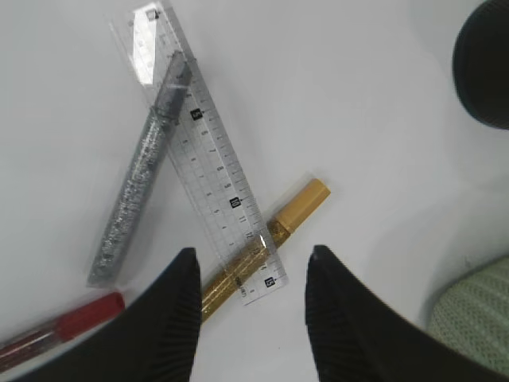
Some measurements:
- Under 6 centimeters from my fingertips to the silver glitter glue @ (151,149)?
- Nope.
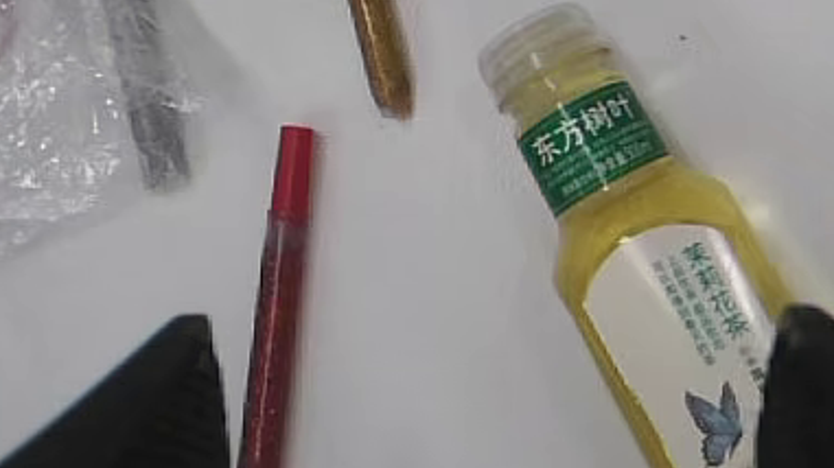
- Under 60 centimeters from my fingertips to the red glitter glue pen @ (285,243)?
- Yep.
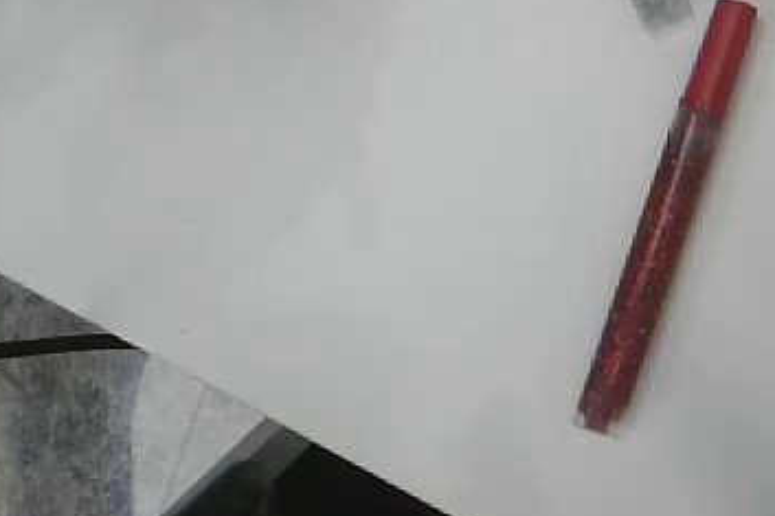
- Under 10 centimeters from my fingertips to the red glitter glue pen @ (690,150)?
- Nope.
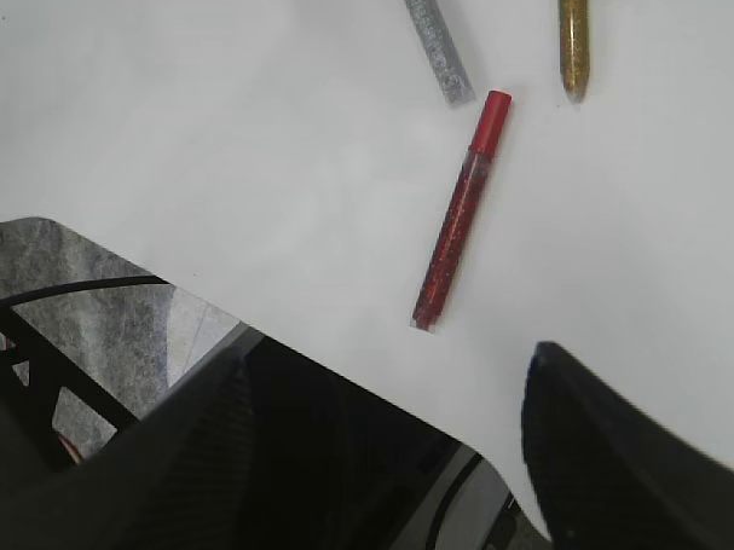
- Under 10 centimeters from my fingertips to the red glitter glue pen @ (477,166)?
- Nope.
